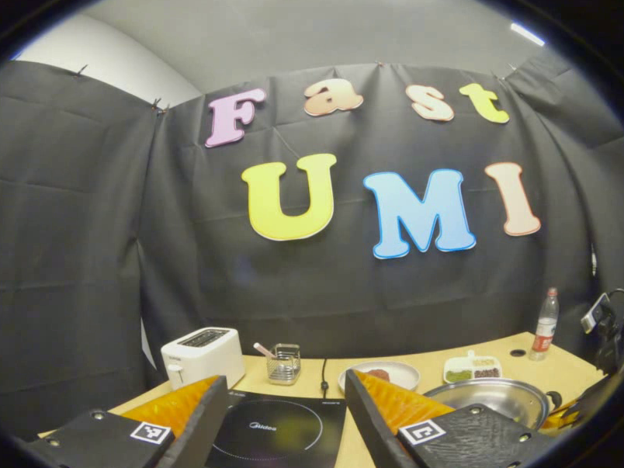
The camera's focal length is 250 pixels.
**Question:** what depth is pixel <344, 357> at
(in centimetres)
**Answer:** approximately 76.0 cm

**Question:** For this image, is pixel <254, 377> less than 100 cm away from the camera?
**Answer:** yes

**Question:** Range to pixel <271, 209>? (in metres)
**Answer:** approximately 0.871 m

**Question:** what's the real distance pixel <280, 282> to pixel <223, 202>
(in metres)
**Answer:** approximately 0.410 m

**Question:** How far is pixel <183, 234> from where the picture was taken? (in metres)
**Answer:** approximately 0.897 m

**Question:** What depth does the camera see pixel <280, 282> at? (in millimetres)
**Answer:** approximately 824 mm

